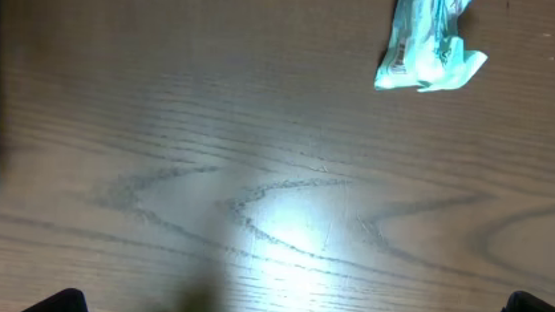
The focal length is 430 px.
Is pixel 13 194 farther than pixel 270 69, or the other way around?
pixel 13 194

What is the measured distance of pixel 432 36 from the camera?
257mm

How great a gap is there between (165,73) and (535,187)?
30.5 cm

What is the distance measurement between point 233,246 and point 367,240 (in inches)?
4.45

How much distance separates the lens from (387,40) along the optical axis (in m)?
0.307

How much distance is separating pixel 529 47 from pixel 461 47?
84mm

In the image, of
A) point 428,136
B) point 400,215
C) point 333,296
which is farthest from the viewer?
point 333,296

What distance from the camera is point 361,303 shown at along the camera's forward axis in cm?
38.0

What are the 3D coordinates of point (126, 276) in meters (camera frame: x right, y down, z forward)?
(-0.130, 0.105, 0.376)

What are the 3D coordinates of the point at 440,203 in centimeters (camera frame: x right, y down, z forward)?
(13.3, 3.9, 34.7)

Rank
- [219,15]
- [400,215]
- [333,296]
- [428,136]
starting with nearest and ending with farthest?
[219,15] < [428,136] < [400,215] < [333,296]

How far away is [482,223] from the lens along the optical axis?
352 mm

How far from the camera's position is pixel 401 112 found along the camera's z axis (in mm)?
324

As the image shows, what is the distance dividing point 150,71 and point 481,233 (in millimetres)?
295

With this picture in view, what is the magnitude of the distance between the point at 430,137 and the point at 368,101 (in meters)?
0.057

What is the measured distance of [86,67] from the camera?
0.319 meters

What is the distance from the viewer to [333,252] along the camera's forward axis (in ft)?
1.194

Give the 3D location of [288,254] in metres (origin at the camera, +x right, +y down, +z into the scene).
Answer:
(0.010, 0.084, 0.365)

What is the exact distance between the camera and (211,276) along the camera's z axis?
374mm

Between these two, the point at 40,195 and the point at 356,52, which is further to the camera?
the point at 40,195

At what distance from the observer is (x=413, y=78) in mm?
280

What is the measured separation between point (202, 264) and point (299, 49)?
19.7 cm

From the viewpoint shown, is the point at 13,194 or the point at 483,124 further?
the point at 13,194
